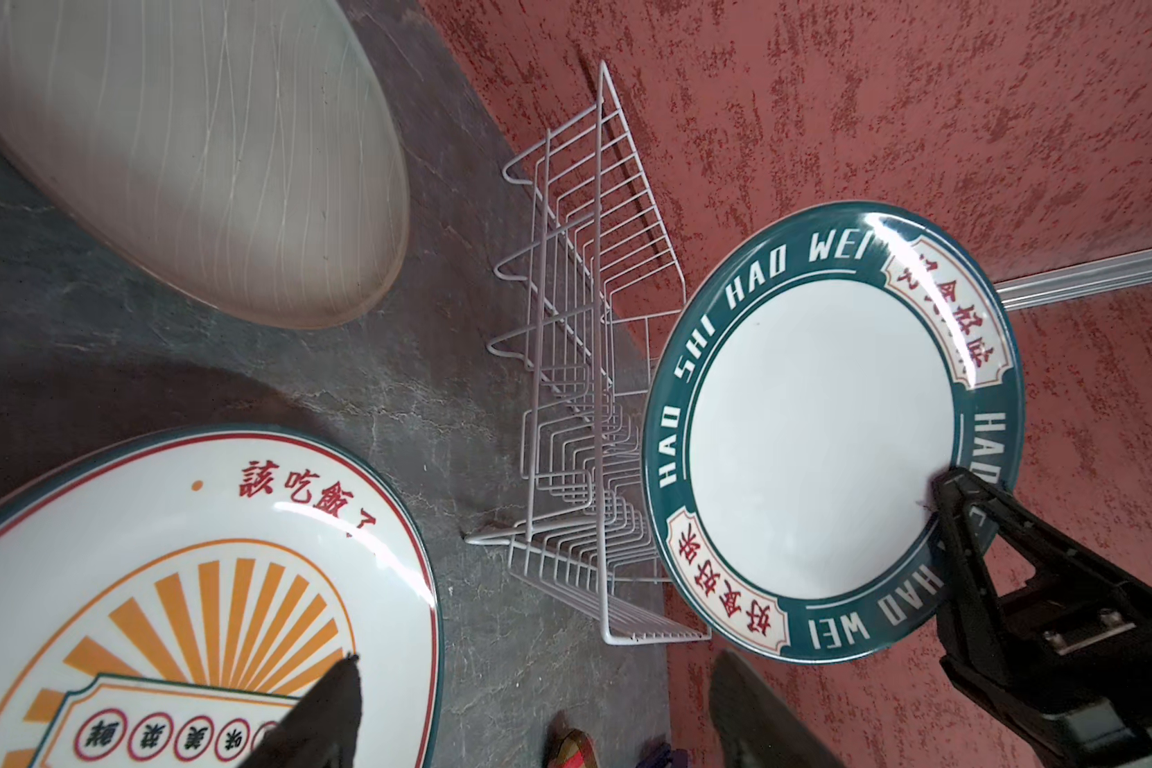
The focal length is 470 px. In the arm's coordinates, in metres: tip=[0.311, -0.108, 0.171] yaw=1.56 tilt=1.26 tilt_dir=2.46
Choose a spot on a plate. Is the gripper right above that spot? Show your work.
Plate: at (840, 379)
Where the gripper would land: (156, 650)
Offset right in the picture ≈ 0.134 m
Offset up in the picture ≈ 0.100 m
Picture right, in the arm's axes = (cos(yaw), sin(yaw)) = (cos(1.56), sin(1.56)) = (0.011, 1.000)
Picture up, in the arm's axes = (-sin(yaw), cos(yaw)) = (-1.000, 0.011)
Move = offset right × picture right + offset up × picture up = 0.134 × (0.011, 1.000) + 0.100 × (-1.000, 0.011) = (-0.099, 0.135) m
Goal = tip + move = (0.311, -0.108) + (-0.099, 0.135) = (0.212, 0.027) m
Length of the move = √((-0.099)² + 0.135²) = 0.167 m
Lined up (within 0.02 m)? 0.167 ≥ 0.02, so no
